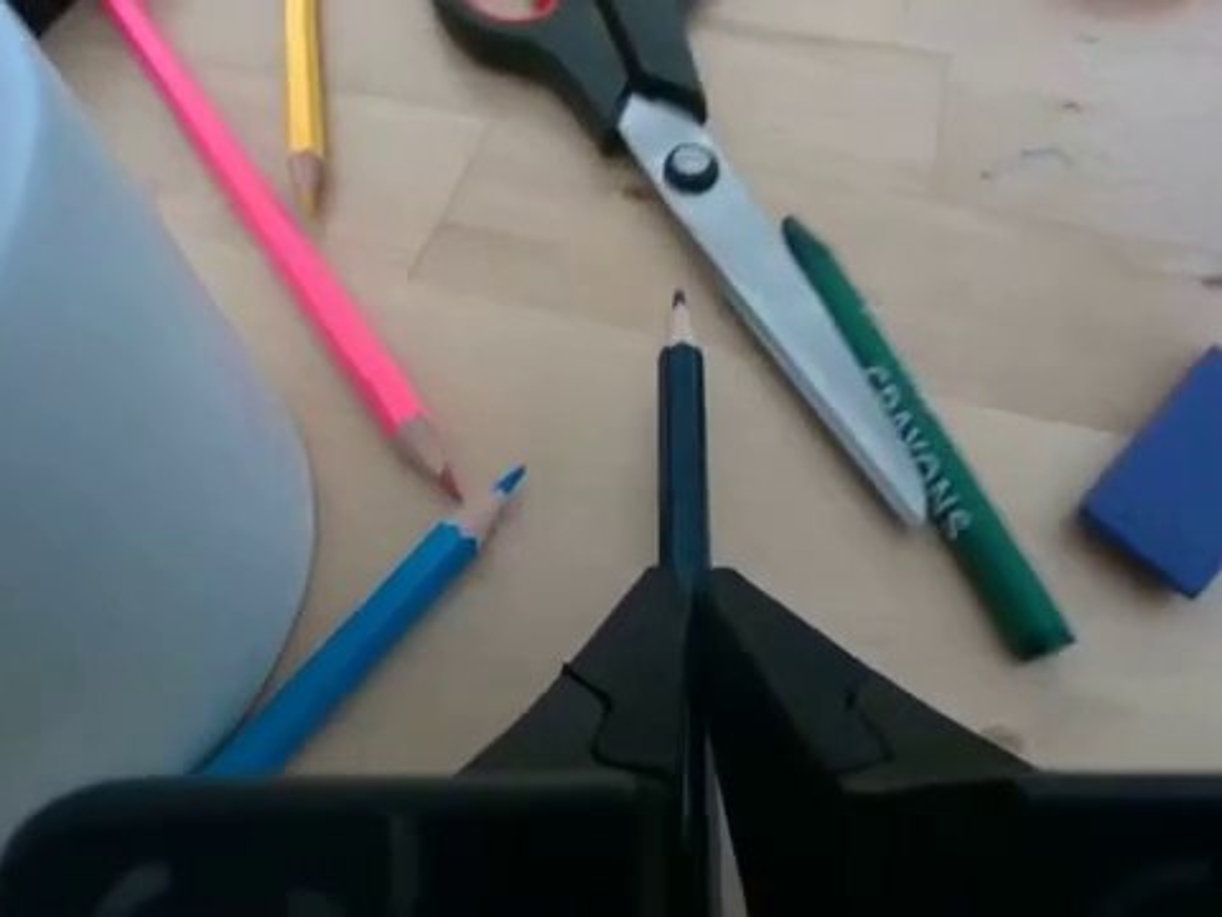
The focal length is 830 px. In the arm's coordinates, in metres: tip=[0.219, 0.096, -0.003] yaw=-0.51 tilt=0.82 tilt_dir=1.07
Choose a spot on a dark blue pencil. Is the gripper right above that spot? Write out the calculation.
Dark blue pencil: at (683, 436)
Going straight down, the gripper lands at: (688, 638)
Error right in the picture ≈ 0.000 m
Error up in the picture ≈ 0.031 m
Picture right, in the arm's axes = (cos(yaw), sin(yaw)) = (cos(-0.51), sin(-0.51)) = (0.873, -0.488)
Picture up, in the arm's axes = (-sin(yaw), cos(yaw)) = (0.488, 0.873)
Move = error right * picture right + error up * picture up = 0.000 * (0.873, -0.488) + 0.031 * (0.488, 0.873) = (0.015, 0.027) m
Goal = tip + move = (0.219, 0.096) + (0.015, 0.027) = (0.234, 0.123) m
Length of the move = sqrt(0.015^2 + 0.027^2) = 0.031 m
Lined up (within 0.02 m)? 0.031 >= 0.02, so no
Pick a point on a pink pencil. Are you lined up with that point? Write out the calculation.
Pink pencil: at (281, 230)
Going straight down, the gripper lands at: (688, 638)
Error right in the picture ≈ -0.076 m
Error up in the picture ≈ 0.080 m
Picture right, in the arm's axes = (cos(yaw), sin(yaw)) = (cos(-0.51), sin(-0.51)) = (0.873, -0.488)
Picture up, in the arm's axes = (-sin(yaw), cos(yaw)) = (0.488, 0.873)
Move = error right * picture right + error up * picture up = -0.076 * (0.873, -0.488) + 0.080 * (0.488, 0.873) = (-0.027, 0.107) m
Goal = tip + move = (0.219, 0.096) + (-0.027, 0.107) = (0.192, 0.203) m
Length of the move = sqrt((-0.027)^2 + 0.107^2) = 0.110 m
Lined up (within 0.02 m)? 0.110 >= 0.02, so no
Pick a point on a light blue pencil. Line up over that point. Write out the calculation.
Light blue pencil: at (370, 625)
Going straight down, the gripper lands at: (688, 638)
Error right in the picture ≈ -0.047 m
Error up in the picture ≈ 0.001 m
Picture right, in the arm's axes = (cos(yaw), sin(yaw)) = (cos(-0.51), sin(-0.51)) = (0.873, -0.488)
Picture up, in the arm's axes = (-sin(yaw), cos(yaw)) = (0.488, 0.873)
Move = error right * picture right + error up * picture up = -0.047 * (0.873, -0.488) + 0.001 * (0.488, 0.873) = (-0.041, 0.024) m
Goal = tip + move = (0.219, 0.096) + (-0.041, 0.024) = (0.178, 0.120) m
Length of the move = sqrt((-0.041)^2 + 0.024^2) = 0.048 m
Lined up to begin with (within 0.02 m)? 0.048 >= 0.02, so no
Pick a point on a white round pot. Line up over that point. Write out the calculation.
White round pot: at (3, 459)
Going straight down, the gripper lands at: (688, 638)
Error right in the picture ≈ -0.061 m
Error up in the picture ≈ -0.001 m
Picture right, in the arm's axes = (cos(yaw), sin(yaw)) = (cos(-0.51), sin(-0.51)) = (0.873, -0.488)
Picture up, in the arm's axes = (-sin(yaw), cos(yaw)) = (0.488, 0.873)
Move = error right * picture right + error up * picture up = -0.061 * (0.873, -0.488) + (-0.001) * (0.488, 0.873) = (-0.054, 0.029) m
Goal = tip + move = (0.219, 0.096) + (-0.054, 0.029) = (0.165, 0.125) m
Length of the move = sqrt((-0.054)^2 + 0.029^2) = 0.061 m
Lined up to begin with (within 0.02 m)? 0.061 >= 0.02, so no
